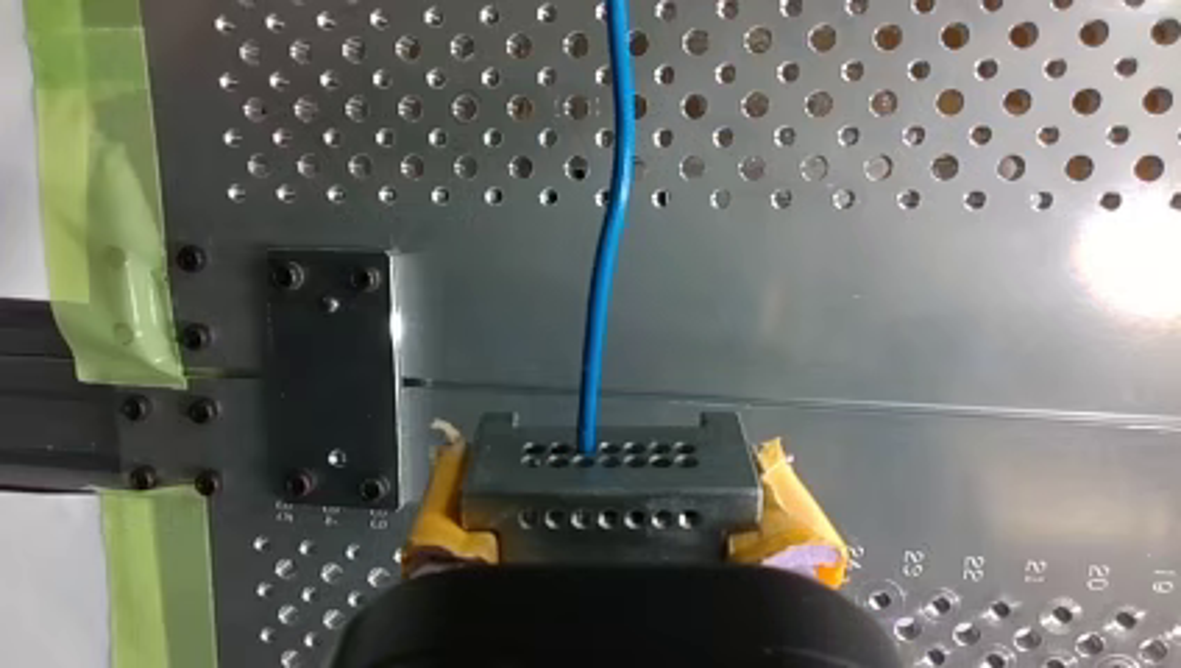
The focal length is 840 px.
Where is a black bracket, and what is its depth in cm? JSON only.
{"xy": [335, 377], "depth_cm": 31.8}
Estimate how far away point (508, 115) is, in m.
0.291
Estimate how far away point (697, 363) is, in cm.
29.6
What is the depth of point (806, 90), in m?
0.272
